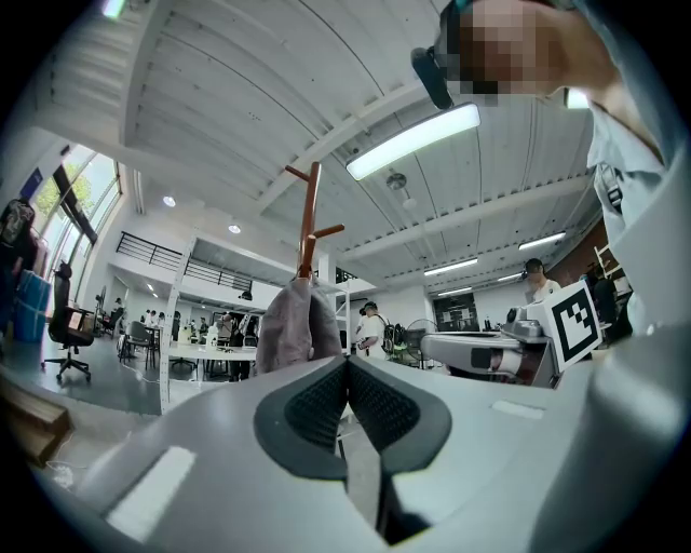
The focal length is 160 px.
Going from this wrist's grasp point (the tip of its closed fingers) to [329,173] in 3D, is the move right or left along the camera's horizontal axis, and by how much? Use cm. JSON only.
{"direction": "left", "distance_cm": 19.0}

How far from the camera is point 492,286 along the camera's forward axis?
4216 millimetres

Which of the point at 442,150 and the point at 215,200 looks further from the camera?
the point at 215,200

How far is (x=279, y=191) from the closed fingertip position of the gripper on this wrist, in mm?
2039

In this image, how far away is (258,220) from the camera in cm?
206.9

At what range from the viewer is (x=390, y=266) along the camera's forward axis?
391.8cm

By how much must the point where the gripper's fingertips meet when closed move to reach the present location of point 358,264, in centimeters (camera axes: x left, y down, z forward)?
(-29.6, -29.7, 360.2)

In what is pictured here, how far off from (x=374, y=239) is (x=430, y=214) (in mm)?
1075

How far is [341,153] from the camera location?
57.57 inches

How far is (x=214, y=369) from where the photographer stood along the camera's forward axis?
7.966 ft

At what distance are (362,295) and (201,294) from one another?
403.1 cm

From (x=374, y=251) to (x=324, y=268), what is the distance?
97.5cm

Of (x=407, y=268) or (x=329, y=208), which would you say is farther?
(x=407, y=268)

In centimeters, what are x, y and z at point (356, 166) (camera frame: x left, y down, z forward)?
(-9.6, -93.4, 125.9)

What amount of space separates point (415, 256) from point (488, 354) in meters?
3.700

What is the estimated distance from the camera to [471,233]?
2.646 meters

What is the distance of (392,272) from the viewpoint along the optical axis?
4308 millimetres

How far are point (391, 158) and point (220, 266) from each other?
6.327 feet

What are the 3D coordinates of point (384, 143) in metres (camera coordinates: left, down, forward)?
(-0.306, -1.029, 1.052)

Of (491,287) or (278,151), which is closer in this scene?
(278,151)

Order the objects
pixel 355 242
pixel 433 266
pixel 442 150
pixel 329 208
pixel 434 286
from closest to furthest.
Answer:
pixel 442 150, pixel 329 208, pixel 355 242, pixel 433 266, pixel 434 286

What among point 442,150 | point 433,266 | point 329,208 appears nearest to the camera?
point 442,150

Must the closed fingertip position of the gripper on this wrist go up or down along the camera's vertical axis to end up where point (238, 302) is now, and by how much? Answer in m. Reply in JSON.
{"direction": "down", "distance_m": 0.212}

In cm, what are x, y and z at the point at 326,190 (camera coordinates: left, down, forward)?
(24.3, -106.8, 192.7)

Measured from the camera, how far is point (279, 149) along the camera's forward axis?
1368 millimetres

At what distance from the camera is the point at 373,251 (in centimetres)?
300.3

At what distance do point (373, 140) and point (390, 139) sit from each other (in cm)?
39.8
